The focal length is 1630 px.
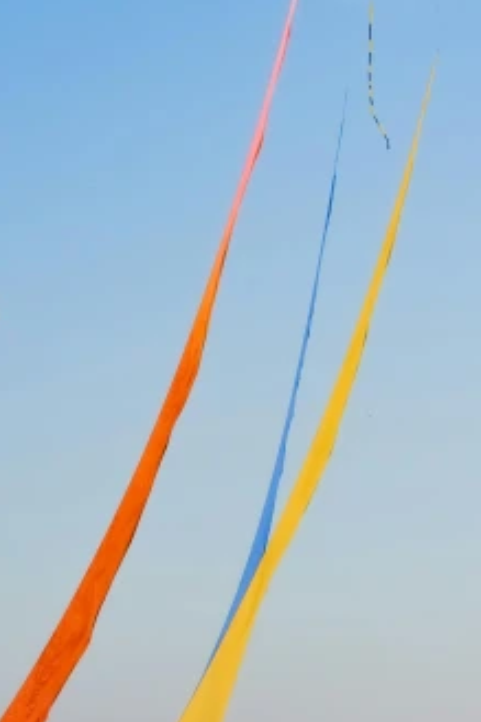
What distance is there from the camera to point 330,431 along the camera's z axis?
1624 centimetres

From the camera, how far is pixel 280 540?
1520 centimetres

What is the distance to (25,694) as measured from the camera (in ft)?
46.6

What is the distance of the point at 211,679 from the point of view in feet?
46.8

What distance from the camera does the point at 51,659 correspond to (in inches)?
565

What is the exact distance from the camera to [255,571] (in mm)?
14963

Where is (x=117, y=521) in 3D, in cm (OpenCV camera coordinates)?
(-109, 142, 1498)

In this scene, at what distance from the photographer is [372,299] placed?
16.7 metres

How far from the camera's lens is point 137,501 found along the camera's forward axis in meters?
15.0

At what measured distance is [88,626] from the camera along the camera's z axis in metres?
14.5

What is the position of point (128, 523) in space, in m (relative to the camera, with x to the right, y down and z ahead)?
(-0.99, 1.44, 14.92)
